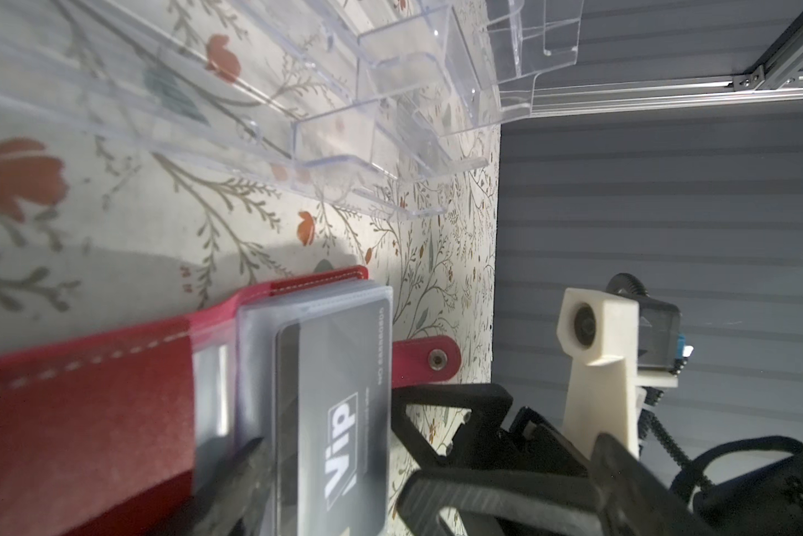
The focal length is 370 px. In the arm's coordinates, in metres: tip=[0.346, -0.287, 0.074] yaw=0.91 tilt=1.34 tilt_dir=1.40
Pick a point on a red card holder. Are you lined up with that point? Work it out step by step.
Red card holder: pixel (9, 476)
Spot straight below the gripper: (308, 436)
Gap right in the picture ≈ -0.057 m
Gap up in the picture ≈ 0.020 m, ignoring height (the point only appears below the landing spot because of the viewpoint)
Picture right, in the arm's axes = (cos(yaw), sin(yaw)) = (cos(0.91), sin(0.91)) = (0.614, 0.790)
Picture up, in the arm's axes = (-sin(yaw), cos(yaw)) = (-0.790, 0.614)
Move = gap right × picture right + gap up × picture up = -0.057 × (0.614, 0.790) + 0.020 × (-0.790, 0.614) = (-0.051, -0.033) m
New position = tip + move = (0.346, -0.287) + (-0.051, -0.033) = (0.295, -0.320) m
Distance to move = √((-0.051)² + (-0.033)²) = 0.061 m
Lined up (within 0.02 m)? 0.061 ≥ 0.02, so no
